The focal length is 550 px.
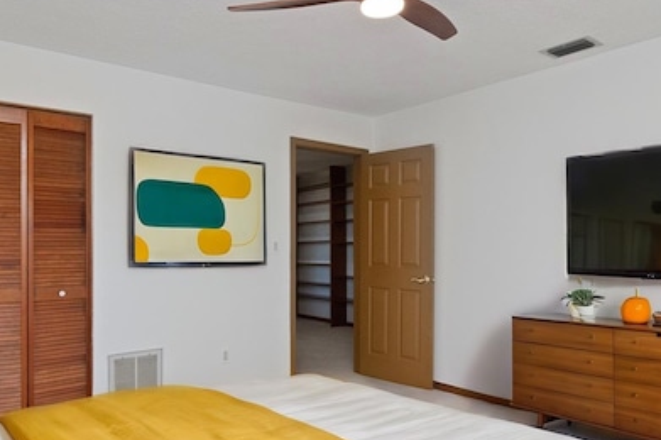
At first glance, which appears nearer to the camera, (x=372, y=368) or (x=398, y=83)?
(x=398, y=83)

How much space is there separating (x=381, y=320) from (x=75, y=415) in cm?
362

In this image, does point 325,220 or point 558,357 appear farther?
point 325,220

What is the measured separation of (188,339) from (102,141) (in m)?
1.64

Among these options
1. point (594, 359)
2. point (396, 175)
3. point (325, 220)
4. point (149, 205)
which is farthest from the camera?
point (325, 220)

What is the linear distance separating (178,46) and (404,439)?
2897mm

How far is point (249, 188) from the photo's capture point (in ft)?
15.3

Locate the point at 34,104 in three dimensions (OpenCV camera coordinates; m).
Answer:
(-1.99, -0.77, 3.64)

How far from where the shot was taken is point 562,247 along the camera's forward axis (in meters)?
4.08

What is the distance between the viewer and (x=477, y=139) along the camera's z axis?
15.3 ft

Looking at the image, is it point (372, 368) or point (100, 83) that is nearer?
point (100, 83)

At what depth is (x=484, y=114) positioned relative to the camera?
4.63 metres

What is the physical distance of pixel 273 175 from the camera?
16.0ft

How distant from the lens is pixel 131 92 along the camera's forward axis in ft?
13.4

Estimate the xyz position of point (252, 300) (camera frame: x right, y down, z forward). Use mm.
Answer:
(-676, 700, 4701)

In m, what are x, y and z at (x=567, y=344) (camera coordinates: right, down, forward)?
(1.51, 0.80, 3.53)

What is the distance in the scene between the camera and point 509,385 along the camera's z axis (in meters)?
4.35

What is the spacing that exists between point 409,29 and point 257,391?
2296 millimetres

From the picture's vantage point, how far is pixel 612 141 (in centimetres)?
386

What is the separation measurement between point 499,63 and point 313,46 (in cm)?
139

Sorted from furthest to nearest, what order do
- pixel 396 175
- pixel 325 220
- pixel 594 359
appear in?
pixel 325 220, pixel 396 175, pixel 594 359

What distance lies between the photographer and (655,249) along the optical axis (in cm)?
352

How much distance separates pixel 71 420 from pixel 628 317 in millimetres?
3171
